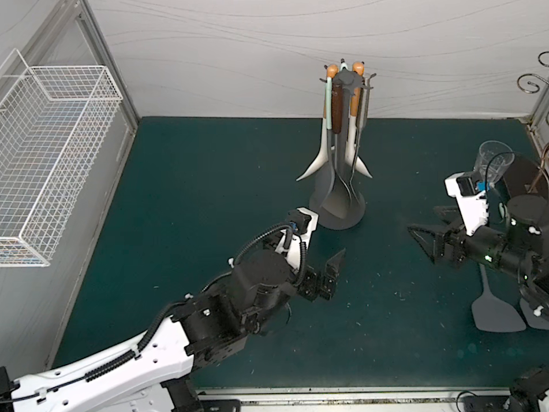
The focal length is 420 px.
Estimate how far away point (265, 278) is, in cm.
53.9
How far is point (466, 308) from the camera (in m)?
0.879
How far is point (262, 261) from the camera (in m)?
0.559
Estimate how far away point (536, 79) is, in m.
0.864
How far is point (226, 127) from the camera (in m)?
1.234
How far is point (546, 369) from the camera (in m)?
0.688
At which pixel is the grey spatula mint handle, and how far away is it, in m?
(491, 314), 0.852 m
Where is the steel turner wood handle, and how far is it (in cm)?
(342, 81), 73.7 cm
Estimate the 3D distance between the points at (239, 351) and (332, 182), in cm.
41.0
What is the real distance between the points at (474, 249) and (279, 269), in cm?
29.9
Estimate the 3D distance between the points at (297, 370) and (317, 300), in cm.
23.6
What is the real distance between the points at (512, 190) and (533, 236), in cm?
56.2
